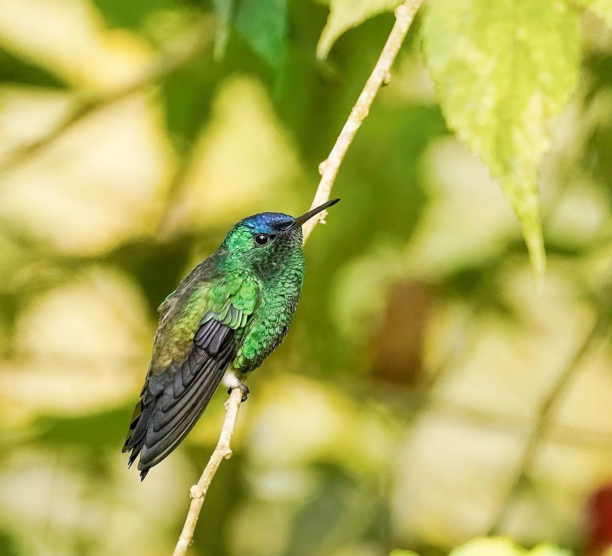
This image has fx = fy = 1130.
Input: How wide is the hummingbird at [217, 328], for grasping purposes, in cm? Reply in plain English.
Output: The hummingbird at [217, 328] is roughly 3.1 cm across.
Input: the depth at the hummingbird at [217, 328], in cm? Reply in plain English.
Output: The hummingbird at [217, 328] lies at roughly 30.1 cm from the camera.
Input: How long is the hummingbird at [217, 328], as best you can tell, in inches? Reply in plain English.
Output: The longest visible dimension of the hummingbird at [217, 328] is 3.6 in.
